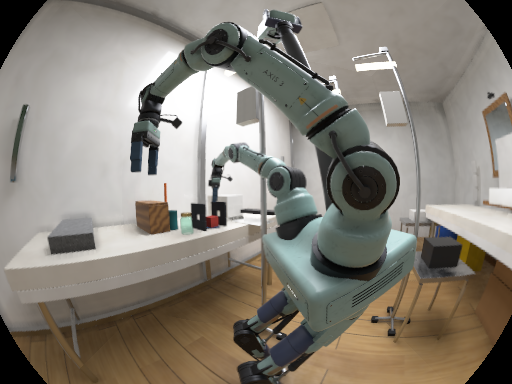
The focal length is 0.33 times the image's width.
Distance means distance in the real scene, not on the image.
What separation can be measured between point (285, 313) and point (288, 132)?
3.141 m

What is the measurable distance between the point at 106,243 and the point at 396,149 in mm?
3852

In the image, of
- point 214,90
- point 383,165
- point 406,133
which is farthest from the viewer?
point 406,133

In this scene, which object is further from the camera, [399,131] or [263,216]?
[399,131]

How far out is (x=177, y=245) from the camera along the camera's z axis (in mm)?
665

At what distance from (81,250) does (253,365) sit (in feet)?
2.380

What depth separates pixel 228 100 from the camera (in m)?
1.776

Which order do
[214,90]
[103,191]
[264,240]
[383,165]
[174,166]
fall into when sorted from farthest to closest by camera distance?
[214,90] → [174,166] → [103,191] → [264,240] → [383,165]

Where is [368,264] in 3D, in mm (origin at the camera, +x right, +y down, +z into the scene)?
(182, 117, 218)

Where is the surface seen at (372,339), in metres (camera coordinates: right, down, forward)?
(0.715, 0.906, 0.588)

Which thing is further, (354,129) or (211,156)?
(211,156)

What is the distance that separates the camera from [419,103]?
74.54 inches

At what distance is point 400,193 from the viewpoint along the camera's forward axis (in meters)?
2.329

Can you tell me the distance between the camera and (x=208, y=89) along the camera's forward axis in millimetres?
1467

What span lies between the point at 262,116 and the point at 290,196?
515 mm

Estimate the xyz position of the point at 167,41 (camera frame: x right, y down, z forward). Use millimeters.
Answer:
(-846, -1439, 1022)

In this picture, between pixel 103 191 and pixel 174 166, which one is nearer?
pixel 103 191

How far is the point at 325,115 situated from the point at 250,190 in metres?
1.951

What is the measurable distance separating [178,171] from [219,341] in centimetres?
129.3

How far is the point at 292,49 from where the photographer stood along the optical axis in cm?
36.8

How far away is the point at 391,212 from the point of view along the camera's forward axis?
2.436 metres

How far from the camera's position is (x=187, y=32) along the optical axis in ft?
3.687

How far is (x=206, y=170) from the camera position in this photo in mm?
1561
